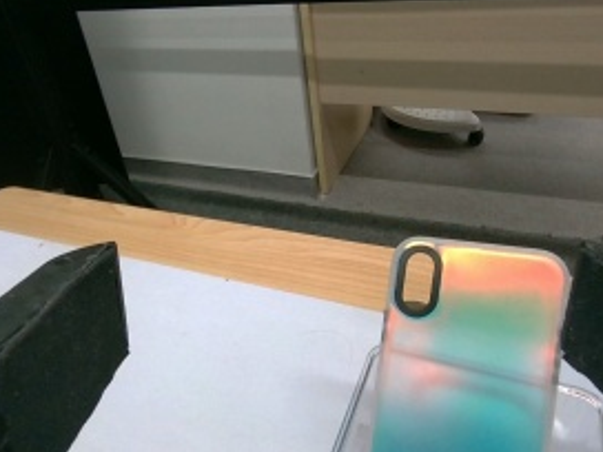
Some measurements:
> How far back from the lens is the iridescent phone case near column 468, row 377? In cm, please. Just the number.
20.2
> Please identify which of the point at column 473, row 98 and the point at column 264, row 315 is nearest the camera.
point at column 264, row 315
> In this picture, how far from the camera is the point at column 240, row 315? In cm, please. Just the number.
35.7
> Which object has the greater depth, the point at column 402, row 169 or the point at column 138, row 435?
point at column 402, row 169
> Tell me the distance from the camera to the point at column 251, row 36. In cm, please. Just the number.
135.9
> How much distance separates the camera from the point at column 118, row 25? In cm, please. Just the number.
151.0
